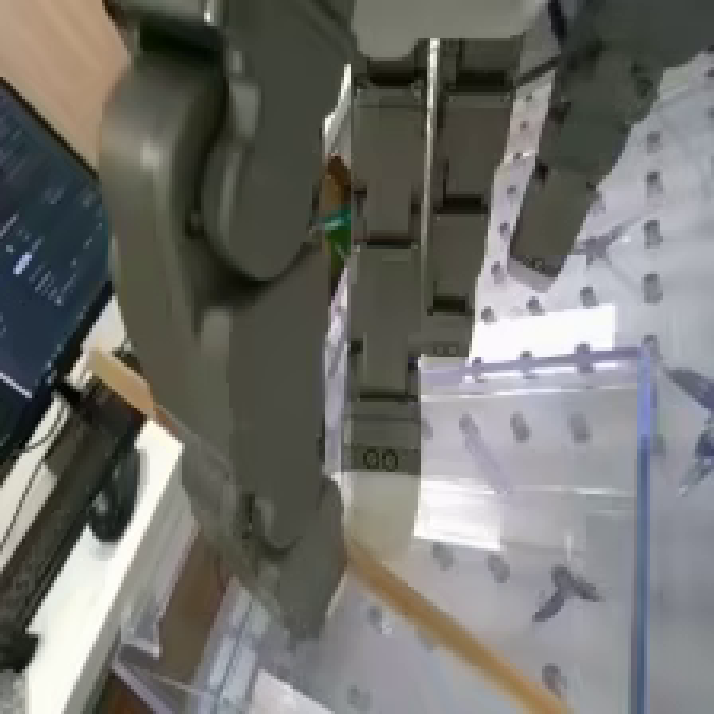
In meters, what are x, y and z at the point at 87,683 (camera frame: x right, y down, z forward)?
(-0.274, 0.248, 0.433)

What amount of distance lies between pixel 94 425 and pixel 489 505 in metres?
0.747

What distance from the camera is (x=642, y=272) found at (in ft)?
0.608

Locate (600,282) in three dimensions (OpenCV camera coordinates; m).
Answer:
(0.108, -0.025, 0.196)

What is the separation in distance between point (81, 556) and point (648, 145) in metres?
0.674

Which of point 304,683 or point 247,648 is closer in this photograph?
point 304,683

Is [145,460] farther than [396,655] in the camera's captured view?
Yes

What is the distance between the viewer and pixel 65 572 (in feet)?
1.862

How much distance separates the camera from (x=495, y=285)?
23.7 centimetres

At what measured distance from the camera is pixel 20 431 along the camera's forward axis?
0.727m

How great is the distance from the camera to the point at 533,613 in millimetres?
151

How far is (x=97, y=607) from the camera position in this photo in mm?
471

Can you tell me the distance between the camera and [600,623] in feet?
0.451

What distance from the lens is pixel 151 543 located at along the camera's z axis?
490 mm

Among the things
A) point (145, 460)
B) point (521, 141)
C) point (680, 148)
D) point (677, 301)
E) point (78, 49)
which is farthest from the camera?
point (78, 49)

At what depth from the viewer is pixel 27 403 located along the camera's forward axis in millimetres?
733

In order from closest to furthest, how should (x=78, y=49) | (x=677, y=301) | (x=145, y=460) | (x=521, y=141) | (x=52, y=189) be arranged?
(x=677, y=301) < (x=521, y=141) < (x=145, y=460) < (x=52, y=189) < (x=78, y=49)

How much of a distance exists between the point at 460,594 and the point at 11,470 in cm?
110.9

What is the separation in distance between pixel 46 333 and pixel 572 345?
85.5 centimetres

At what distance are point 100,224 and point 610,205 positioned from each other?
870mm

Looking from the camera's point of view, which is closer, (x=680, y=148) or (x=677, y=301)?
(x=677, y=301)

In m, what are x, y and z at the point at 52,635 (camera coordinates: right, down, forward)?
(-0.362, 0.248, 0.508)

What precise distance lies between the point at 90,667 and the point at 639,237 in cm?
54.2
